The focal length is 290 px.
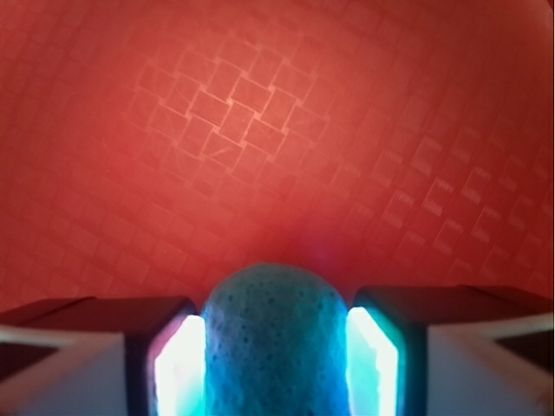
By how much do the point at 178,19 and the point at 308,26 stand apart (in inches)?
1.41

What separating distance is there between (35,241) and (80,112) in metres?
0.040

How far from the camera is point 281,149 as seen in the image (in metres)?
0.078

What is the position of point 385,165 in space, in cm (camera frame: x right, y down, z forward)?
(3.4, -1.3, 7.8)

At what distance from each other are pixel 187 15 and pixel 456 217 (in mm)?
94

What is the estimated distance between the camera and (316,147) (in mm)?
78

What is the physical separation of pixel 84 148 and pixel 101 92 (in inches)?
0.65

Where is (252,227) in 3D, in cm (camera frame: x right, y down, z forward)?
(-0.3, 0.4, 8.0)

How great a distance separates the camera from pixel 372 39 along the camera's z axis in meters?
0.076

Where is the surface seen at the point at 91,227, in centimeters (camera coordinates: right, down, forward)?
(-5.0, 0.4, 8.0)

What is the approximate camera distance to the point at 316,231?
0.080 meters

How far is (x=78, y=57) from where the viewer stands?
0.251ft

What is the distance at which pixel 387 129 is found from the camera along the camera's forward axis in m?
0.077

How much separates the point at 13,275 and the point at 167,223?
0.053 m

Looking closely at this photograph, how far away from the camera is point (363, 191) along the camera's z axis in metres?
0.079

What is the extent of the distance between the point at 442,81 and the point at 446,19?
0.018m

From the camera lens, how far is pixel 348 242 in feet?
0.262

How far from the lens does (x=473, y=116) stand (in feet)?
0.252
